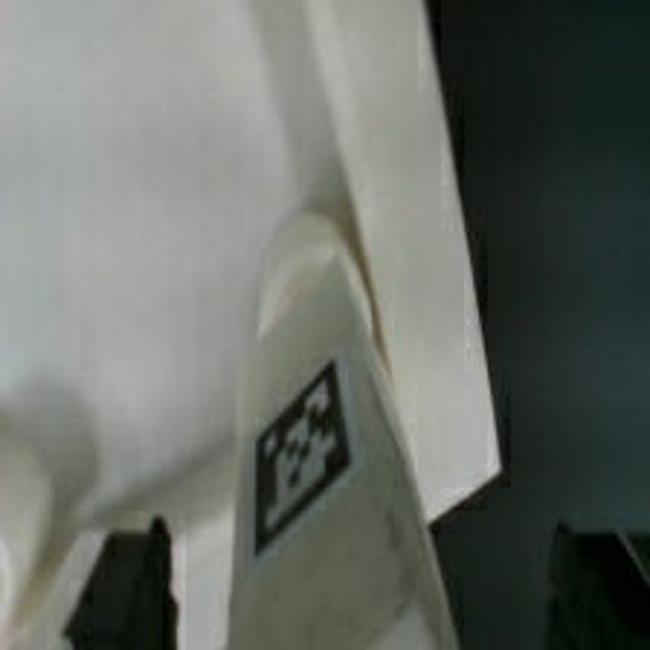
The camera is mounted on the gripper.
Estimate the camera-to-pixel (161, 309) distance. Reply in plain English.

Its depth is about 150 millimetres.

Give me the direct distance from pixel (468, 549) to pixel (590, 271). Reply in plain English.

They're about 74 millimetres apart.

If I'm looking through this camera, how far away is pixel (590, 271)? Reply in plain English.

165 millimetres or so.

